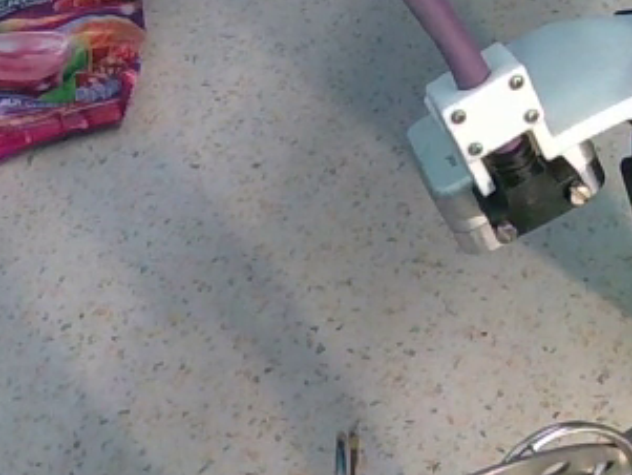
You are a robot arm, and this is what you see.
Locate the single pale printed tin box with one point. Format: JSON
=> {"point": null}
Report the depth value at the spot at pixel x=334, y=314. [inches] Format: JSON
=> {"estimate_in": 12.4}
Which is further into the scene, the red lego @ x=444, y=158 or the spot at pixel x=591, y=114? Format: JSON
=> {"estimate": null}
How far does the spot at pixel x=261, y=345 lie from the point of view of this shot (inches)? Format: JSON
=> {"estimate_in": 12.4}
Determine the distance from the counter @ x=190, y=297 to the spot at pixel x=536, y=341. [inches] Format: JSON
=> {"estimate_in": 5.5}
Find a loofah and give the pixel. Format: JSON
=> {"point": null}
